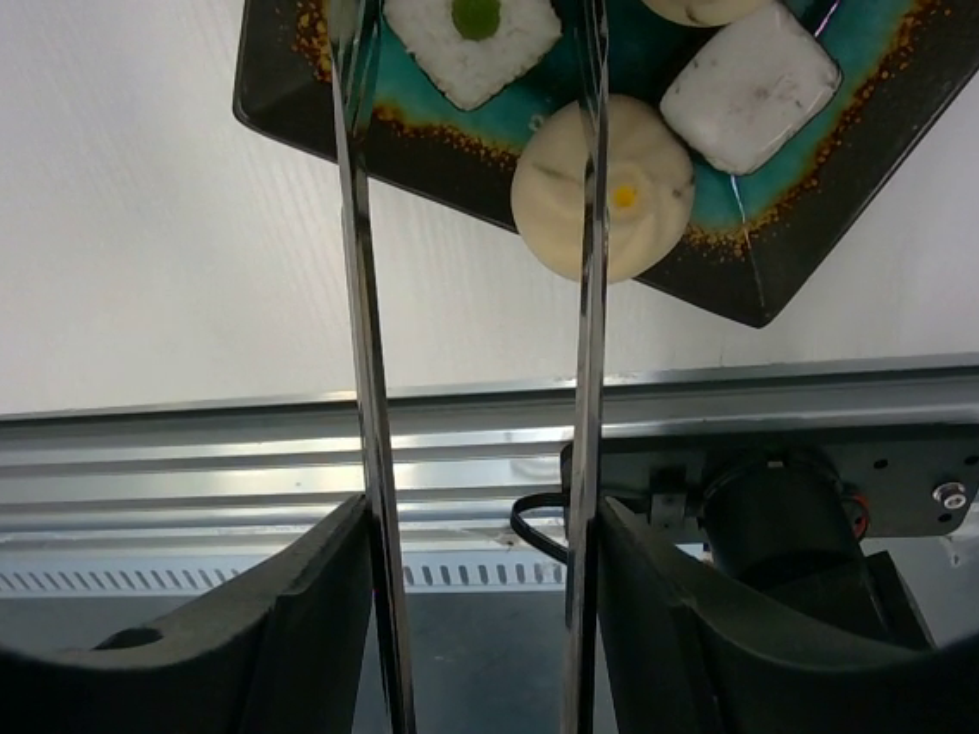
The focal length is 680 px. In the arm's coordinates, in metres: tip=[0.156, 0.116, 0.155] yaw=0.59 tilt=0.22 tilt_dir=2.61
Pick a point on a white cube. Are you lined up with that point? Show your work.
White cube: at (760, 78)
Spot straight below the gripper: (520, 233)
Error right in the image ≈ 0.070 m
Error up in the image ≈ 0.064 m
Image right, in the arm's axes = (cos(yaw), sin(yaw)) = (cos(0.59), sin(0.59)) = (0.831, 0.556)
Image up, in the arm's axes = (-sin(yaw), cos(yaw)) = (-0.556, 0.831)
Move = error right * image right + error up * image up = 0.070 * (0.831, 0.556) + 0.064 * (-0.556, 0.831) = (0.023, 0.092) m
Goal = tip + move = (0.156, 0.116) + (0.023, 0.092) = (0.179, 0.208) m
Distance to move = sqrt(0.023^2 + 0.092^2) = 0.095 m
Lined up (within 0.02 m)? 0.095 >= 0.02, so no
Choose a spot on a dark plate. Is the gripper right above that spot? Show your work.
Dark plate: at (764, 228)
Spot straight below the gripper: (520, 233)
Error right in the image ≈ 0.088 m
Error up in the image ≈ 0.011 m
Image right, in the arm's axes = (cos(yaw), sin(yaw)) = (cos(0.59), sin(0.59)) = (0.831, 0.556)
Image up, in the arm's axes = (-sin(yaw), cos(yaw)) = (-0.556, 0.831)
Move = error right * image right + error up * image up = 0.088 * (0.831, 0.556) + 0.011 * (-0.556, 0.831) = (0.067, 0.058) m
Goal = tip + move = (0.156, 0.116) + (0.067, 0.058) = (0.223, 0.174) m
Distance to move = sqrt(0.067^2 + 0.058^2) = 0.089 m
Lined up (within 0.02 m)? 0.089 >= 0.02, so no
